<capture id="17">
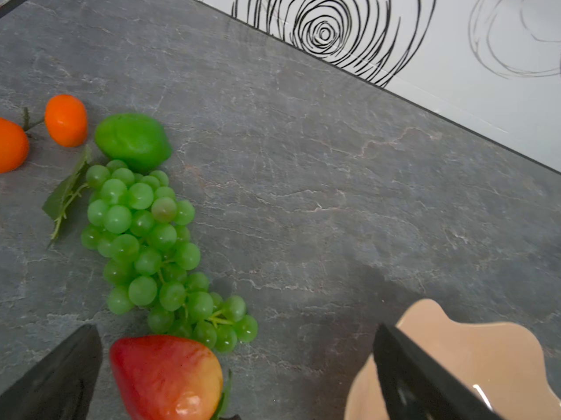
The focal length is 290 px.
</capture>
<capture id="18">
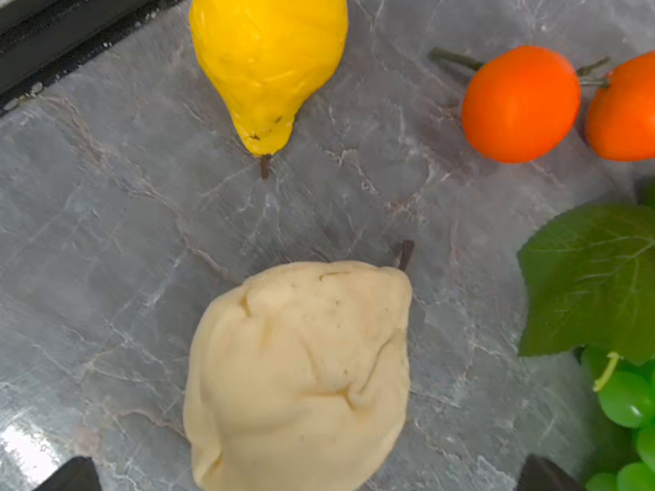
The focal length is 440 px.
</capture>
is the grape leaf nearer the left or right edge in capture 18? Right.
